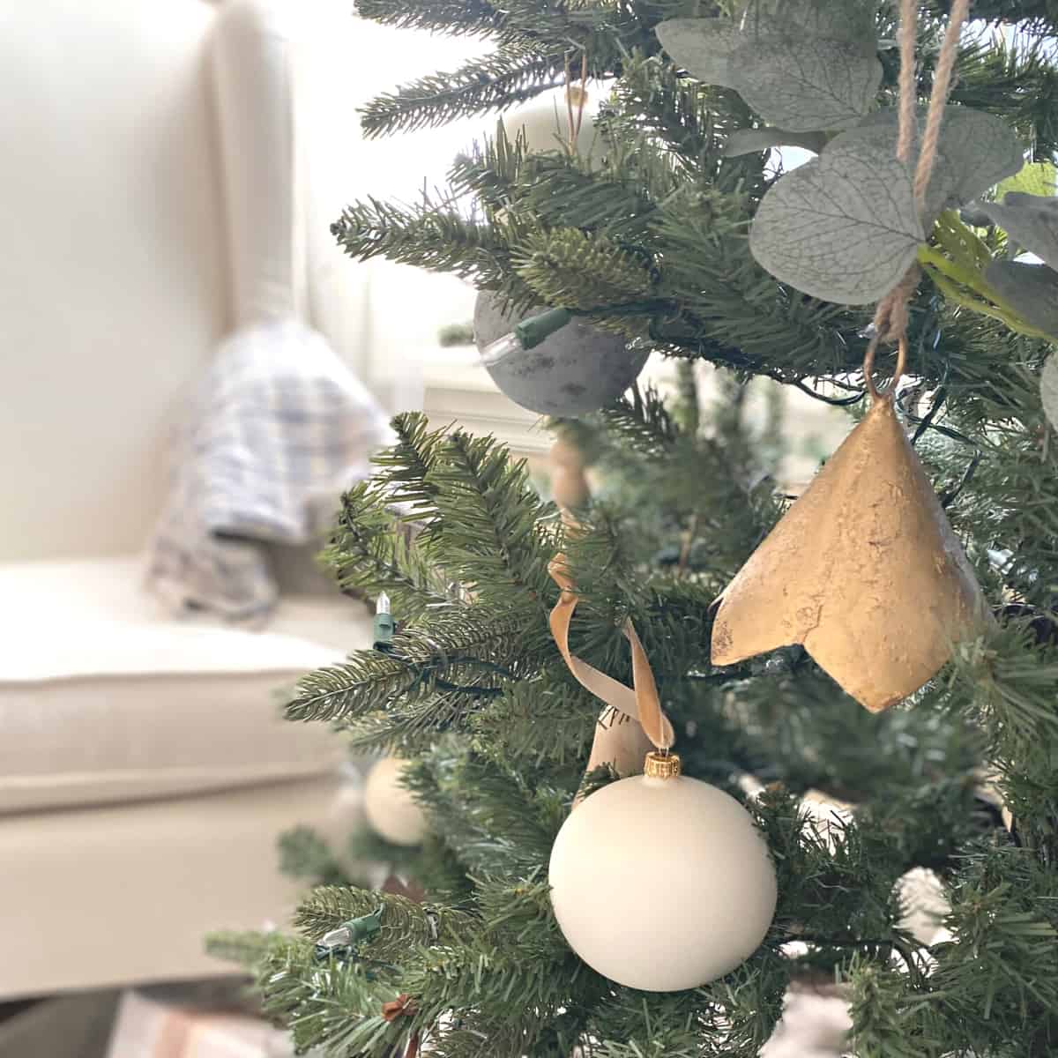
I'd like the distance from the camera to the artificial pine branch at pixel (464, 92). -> Close to 0.725 m.
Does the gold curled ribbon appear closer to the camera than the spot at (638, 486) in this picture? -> Yes
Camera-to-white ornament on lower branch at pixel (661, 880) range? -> About 0.589 m from the camera.
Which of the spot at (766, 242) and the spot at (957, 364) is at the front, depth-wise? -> That's the spot at (766, 242).
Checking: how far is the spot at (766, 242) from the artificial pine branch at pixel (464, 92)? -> It's about 0.247 m.
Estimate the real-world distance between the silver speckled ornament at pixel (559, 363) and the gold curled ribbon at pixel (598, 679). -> It's about 0.135 m.
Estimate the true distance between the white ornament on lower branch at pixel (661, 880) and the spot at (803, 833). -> Estimated: 0.102 m.
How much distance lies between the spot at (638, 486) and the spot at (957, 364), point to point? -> Approximately 0.400 m.
